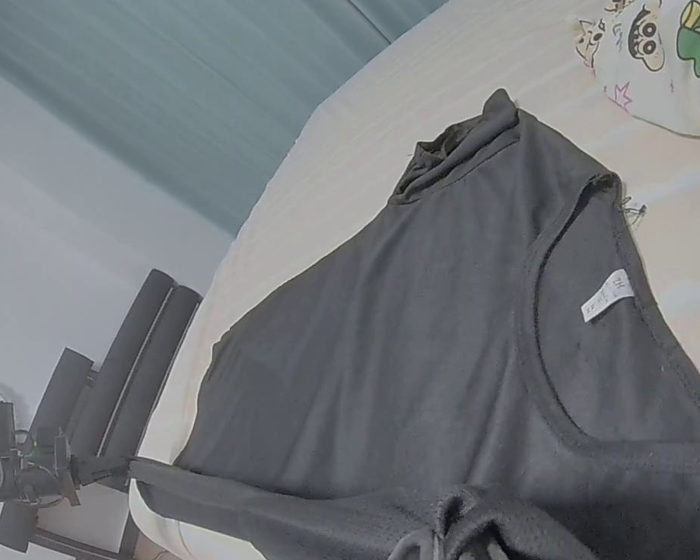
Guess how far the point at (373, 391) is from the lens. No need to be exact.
about 28 cm

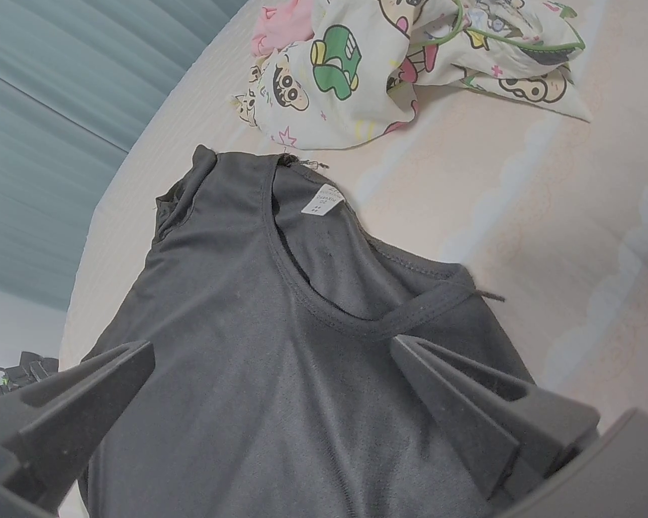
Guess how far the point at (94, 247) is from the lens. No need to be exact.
about 69 cm

